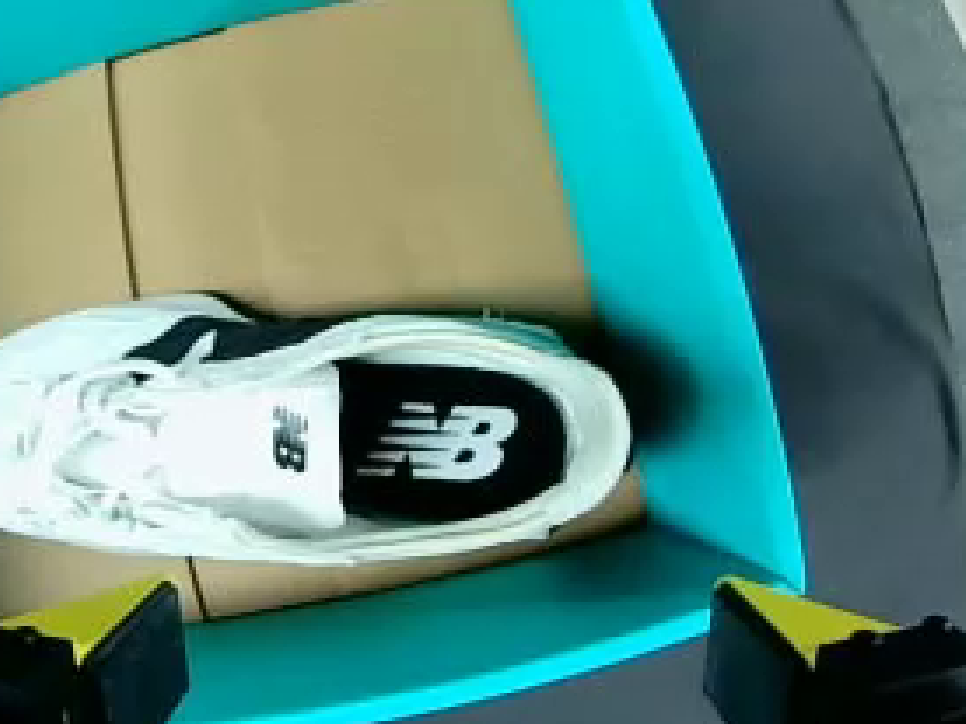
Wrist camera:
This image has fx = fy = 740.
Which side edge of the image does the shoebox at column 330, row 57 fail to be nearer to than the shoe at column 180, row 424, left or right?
left
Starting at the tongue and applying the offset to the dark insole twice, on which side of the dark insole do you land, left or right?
right
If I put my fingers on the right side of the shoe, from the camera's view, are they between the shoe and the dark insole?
yes
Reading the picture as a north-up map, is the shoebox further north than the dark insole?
yes
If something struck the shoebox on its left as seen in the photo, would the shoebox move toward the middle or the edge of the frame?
the middle
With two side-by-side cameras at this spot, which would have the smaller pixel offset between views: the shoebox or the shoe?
the shoebox
